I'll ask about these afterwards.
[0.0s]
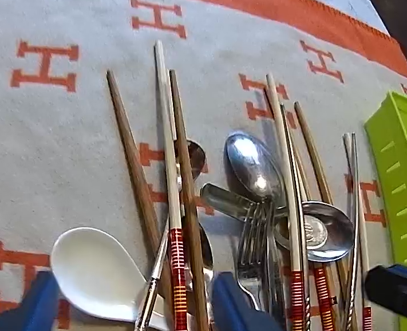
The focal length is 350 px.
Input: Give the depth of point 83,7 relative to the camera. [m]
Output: The depth of point 83,7 is 0.260 meters.
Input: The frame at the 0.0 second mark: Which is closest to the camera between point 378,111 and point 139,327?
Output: Looking at point 378,111 and point 139,327, what sits nearer the lens is point 139,327.
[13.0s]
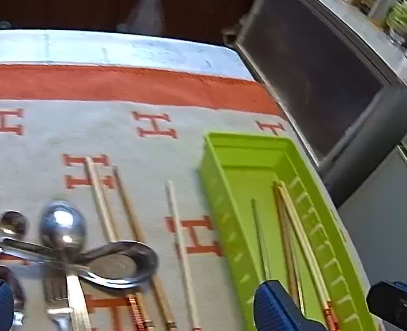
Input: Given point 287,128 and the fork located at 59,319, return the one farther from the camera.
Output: Comparing the fork located at 59,319 and point 287,128, the more distant object is point 287,128.
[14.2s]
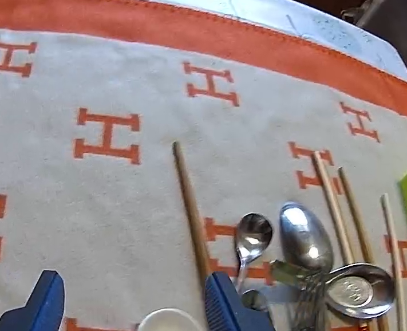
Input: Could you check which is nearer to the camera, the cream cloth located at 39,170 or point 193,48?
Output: In the comparison between the cream cloth located at 39,170 and point 193,48, the closer to the camera is the cream cloth located at 39,170.
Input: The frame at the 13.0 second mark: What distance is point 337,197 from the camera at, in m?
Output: Point 337,197 is at a depth of 0.891 meters.
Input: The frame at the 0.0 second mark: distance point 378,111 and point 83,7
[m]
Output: The Euclidean distance from point 378,111 to point 83,7 measures 0.281 meters.
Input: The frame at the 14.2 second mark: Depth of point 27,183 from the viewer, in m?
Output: The picture puts point 27,183 at a depth of 0.204 meters.
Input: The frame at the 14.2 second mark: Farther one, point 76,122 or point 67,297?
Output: Measured from the camera, the farther of point 76,122 and point 67,297 is point 76,122.
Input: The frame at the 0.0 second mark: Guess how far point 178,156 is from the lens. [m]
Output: The camera is separated from point 178,156 by 0.219 meters.
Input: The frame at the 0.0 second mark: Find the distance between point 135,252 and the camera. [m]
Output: In camera coordinates, point 135,252 has a depth of 0.194 meters.
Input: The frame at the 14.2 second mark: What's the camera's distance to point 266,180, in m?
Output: The picture puts point 266,180 at a depth of 0.269 meters.
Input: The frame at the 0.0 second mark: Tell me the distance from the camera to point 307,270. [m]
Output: Point 307,270 is at a depth of 0.221 meters.
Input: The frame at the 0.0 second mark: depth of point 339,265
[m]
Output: In camera coordinates, point 339,265 has a depth of 0.245 meters.
